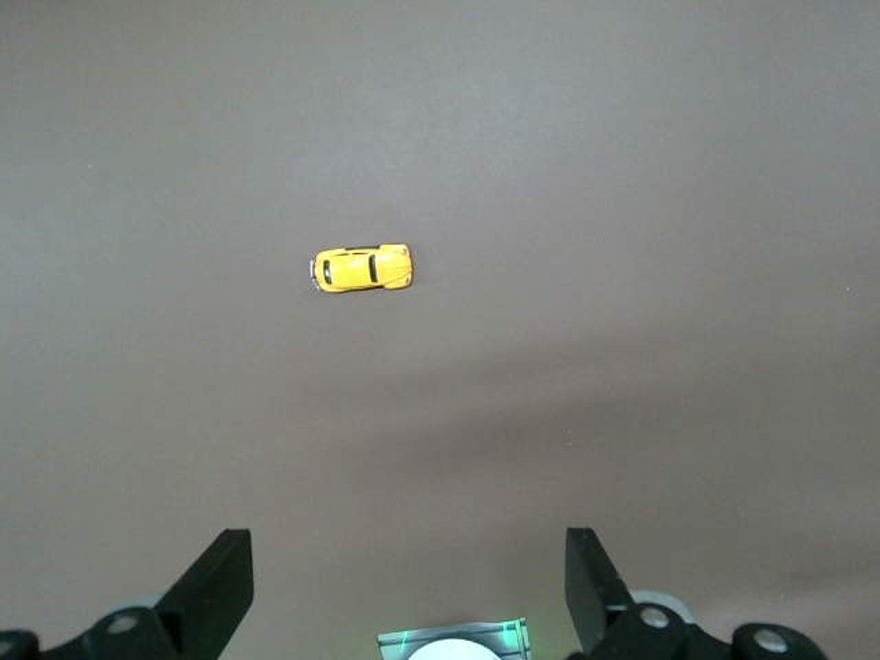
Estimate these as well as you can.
### What distance separates the yellow beetle car from the camera? (Unit: m)
0.559 metres

### Is it a move to the right to line the TCP up with the yellow beetle car?
no

### Check the wrist cam and decide if the hand goes up or down to aim at the yellow beetle car.
up

